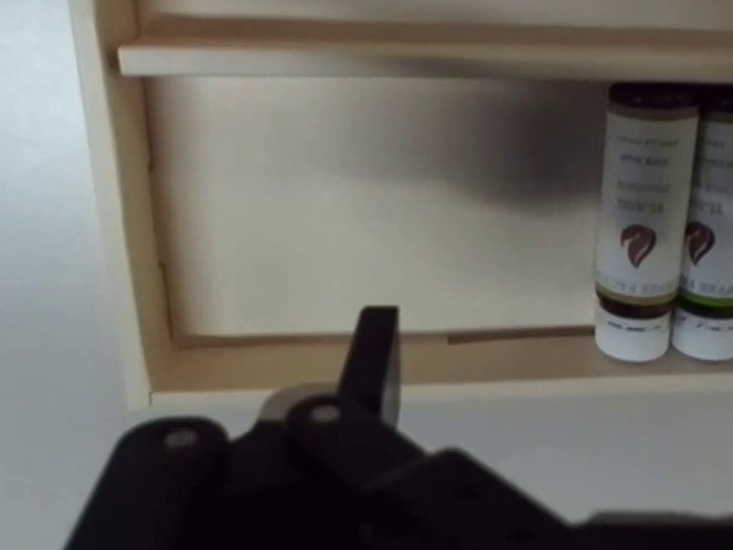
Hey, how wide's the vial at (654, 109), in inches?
~0.9 in
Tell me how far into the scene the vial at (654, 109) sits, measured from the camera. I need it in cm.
~20.9 cm
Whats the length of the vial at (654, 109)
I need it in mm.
~81 mm
